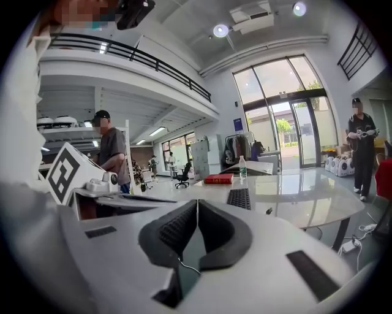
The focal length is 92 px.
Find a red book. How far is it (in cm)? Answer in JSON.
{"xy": [219, 178], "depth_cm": 86.2}
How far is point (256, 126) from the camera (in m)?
3.18
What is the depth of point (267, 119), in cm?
289.0
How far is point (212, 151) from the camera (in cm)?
358.4
